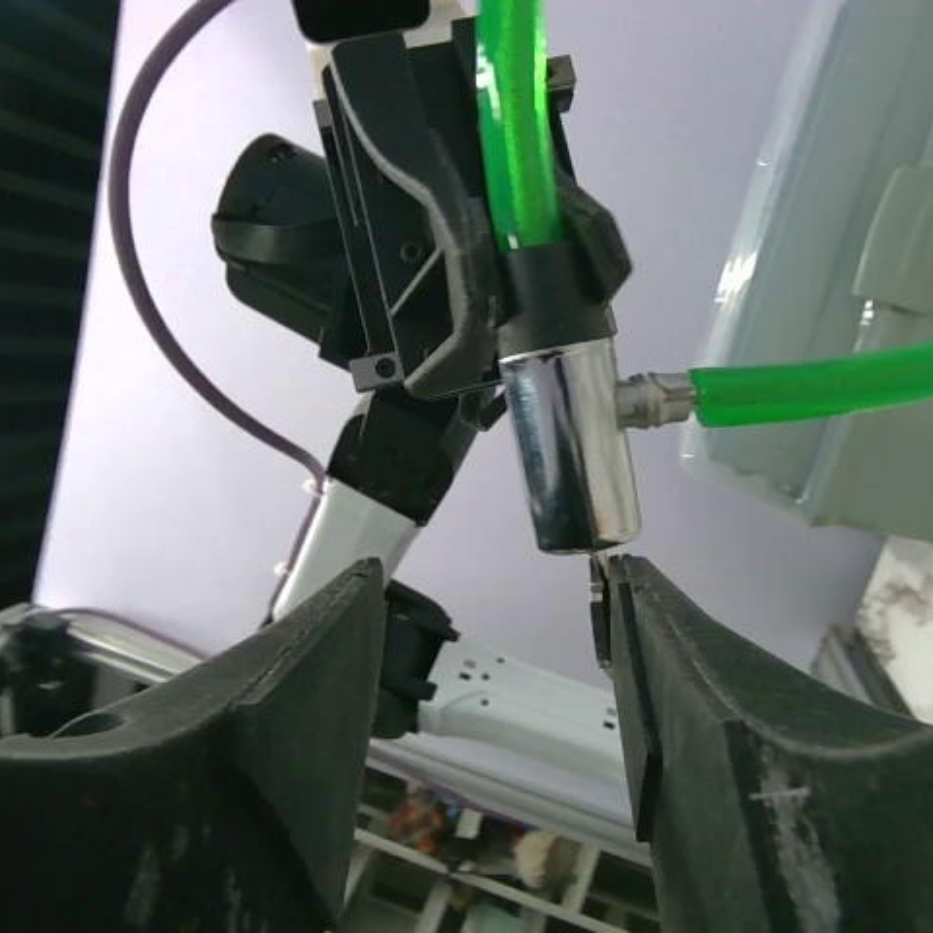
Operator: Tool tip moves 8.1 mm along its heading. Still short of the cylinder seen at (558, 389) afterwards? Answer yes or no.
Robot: yes
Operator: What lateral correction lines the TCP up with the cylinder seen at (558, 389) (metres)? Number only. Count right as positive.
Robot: +0.011
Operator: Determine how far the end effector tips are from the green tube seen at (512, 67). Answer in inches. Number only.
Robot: 3.7
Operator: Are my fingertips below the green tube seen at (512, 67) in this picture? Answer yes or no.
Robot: yes
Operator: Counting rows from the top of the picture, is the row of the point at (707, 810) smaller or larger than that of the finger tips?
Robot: larger
